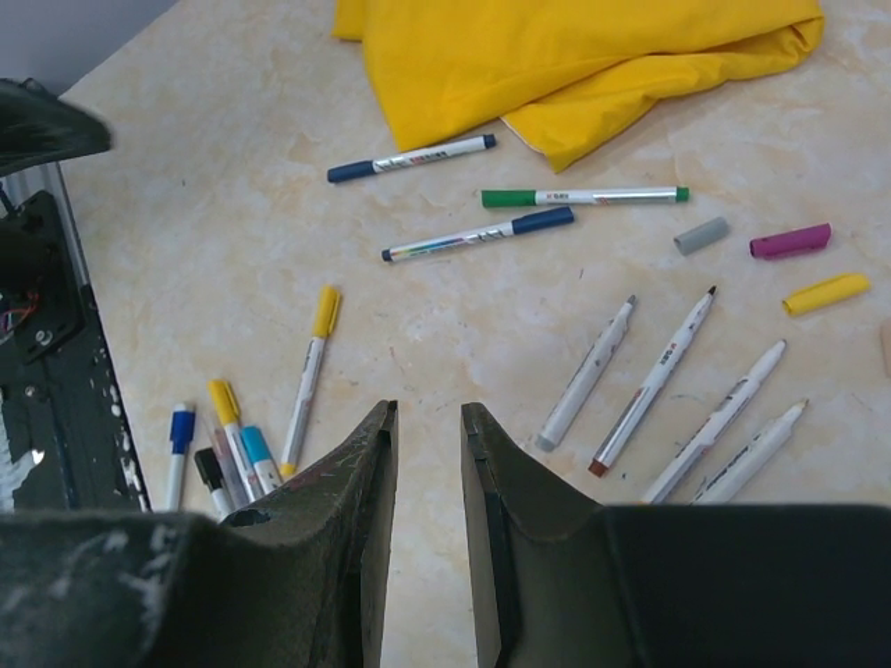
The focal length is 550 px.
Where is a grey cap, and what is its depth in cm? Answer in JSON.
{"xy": [713, 230], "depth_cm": 33.7}
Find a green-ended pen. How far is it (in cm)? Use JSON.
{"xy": [620, 195], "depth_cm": 36.6}
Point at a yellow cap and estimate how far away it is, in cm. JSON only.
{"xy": [845, 285], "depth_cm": 30.1}
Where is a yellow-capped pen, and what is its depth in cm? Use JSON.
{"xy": [329, 299], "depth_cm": 41.1}
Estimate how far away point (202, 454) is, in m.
0.397
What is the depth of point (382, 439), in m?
0.116
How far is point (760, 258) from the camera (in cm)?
33.0
